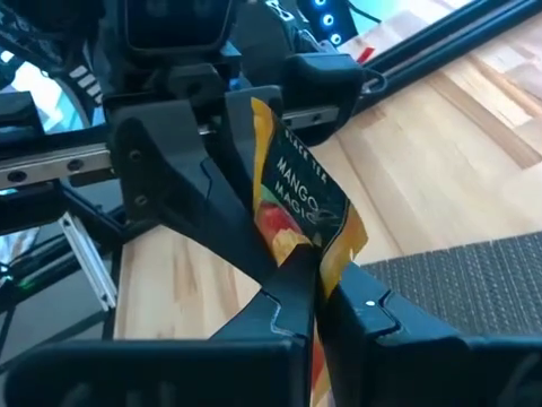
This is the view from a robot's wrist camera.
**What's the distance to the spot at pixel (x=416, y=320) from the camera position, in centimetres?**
Roughly 6 cm.

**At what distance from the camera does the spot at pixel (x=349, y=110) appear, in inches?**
Estimated at 8 in.

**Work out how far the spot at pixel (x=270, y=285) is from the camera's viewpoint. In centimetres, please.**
I'd estimate 8 cm.

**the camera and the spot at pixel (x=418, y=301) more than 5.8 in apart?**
Yep.

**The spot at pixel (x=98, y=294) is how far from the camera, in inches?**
Somewhere near 21 in.

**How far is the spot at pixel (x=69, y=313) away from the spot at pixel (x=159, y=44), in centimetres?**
About 212 cm.

